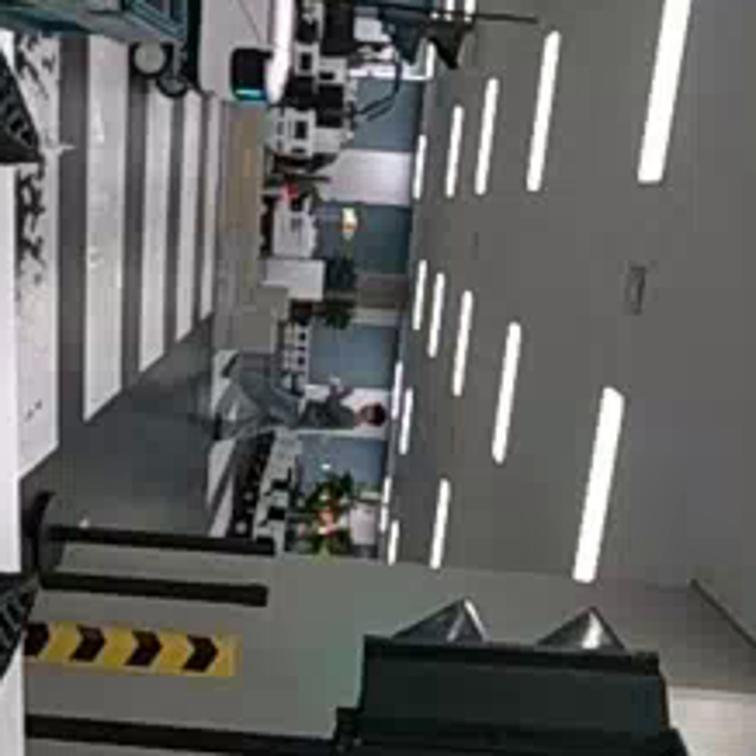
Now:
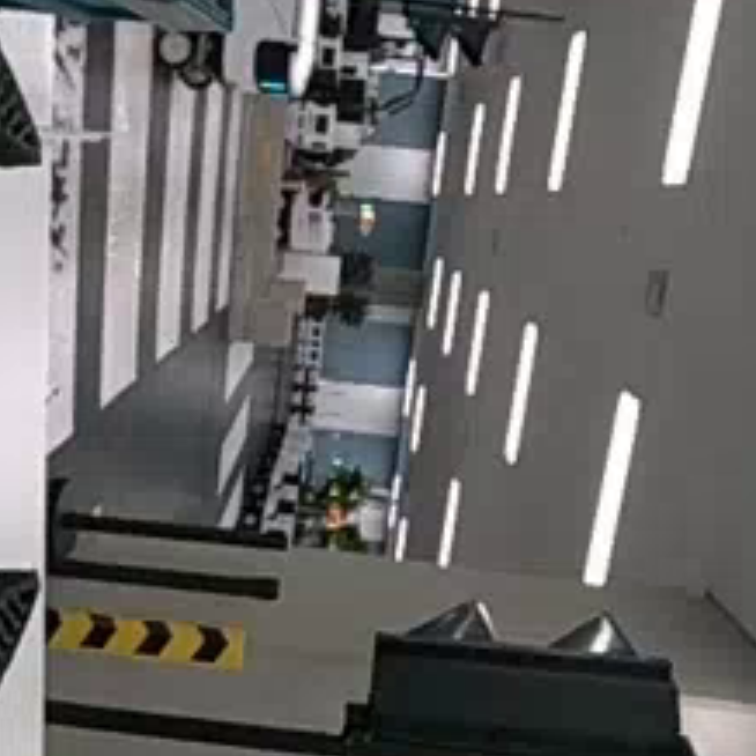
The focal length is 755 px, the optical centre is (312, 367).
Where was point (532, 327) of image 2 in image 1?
[515, 327]
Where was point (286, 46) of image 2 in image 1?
[261, 53]
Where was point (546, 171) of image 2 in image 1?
[525, 172]
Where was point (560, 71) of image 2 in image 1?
[535, 72]
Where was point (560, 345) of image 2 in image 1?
[543, 344]
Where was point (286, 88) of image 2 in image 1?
[263, 95]
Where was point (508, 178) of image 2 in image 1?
[487, 180]
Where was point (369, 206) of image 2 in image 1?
[351, 210]
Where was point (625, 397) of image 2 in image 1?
[609, 393]
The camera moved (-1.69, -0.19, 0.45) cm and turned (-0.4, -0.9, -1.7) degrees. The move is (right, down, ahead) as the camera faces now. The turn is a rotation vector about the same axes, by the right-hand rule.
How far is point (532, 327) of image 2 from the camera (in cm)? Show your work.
Match in image 1: (515, 327)
Lens distortion: small
With the camera's turn undone = (515, 327) rotated by (0.4, 0.9, 1.7) degrees = (529, 328)
Shift in x = 529 - 532 = -3 px, too small to triangulate
Depth: about 660.2 cm
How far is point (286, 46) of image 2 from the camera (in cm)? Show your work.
Match in image 1: (261, 53)
Lens distortion: small
With the camera's turn undone = (261, 53) rotated by (0.4, 0.9, 1.7) degrees = (282, 46)
Shift in x = 282 - 286 = -4 px, too small to triangulate
Depth: about 346.3 cm
